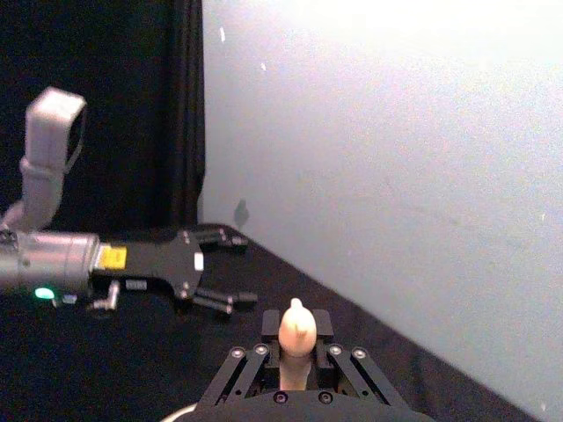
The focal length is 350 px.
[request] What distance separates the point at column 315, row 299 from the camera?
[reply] 0.555 metres
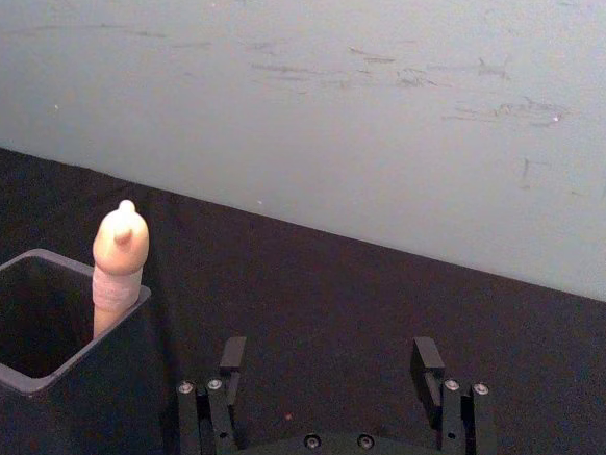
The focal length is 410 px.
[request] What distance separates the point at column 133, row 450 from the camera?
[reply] 0.177 metres
